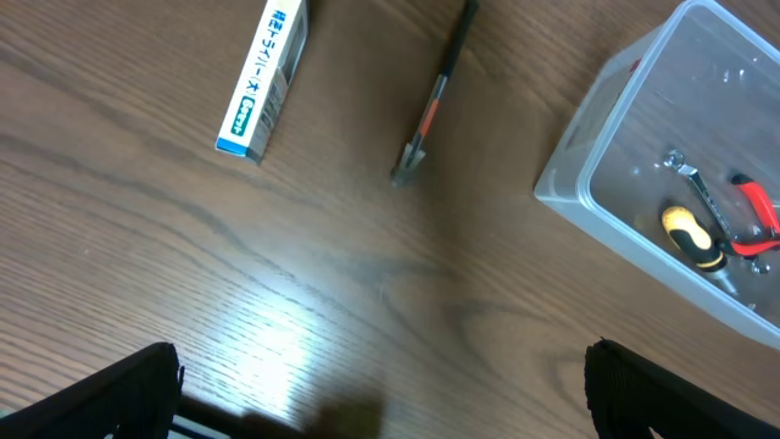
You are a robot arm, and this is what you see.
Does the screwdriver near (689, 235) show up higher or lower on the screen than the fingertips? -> The screwdriver near (689, 235) is higher in the photo.
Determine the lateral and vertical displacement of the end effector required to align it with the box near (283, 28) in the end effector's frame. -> Move 76mm left and 71mm up.
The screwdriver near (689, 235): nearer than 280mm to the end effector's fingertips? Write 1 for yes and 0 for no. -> 0
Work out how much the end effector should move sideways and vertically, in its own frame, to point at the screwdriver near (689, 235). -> The gripper should go 289mm right and 110mm down.
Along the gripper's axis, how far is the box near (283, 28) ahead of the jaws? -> 234mm or so.
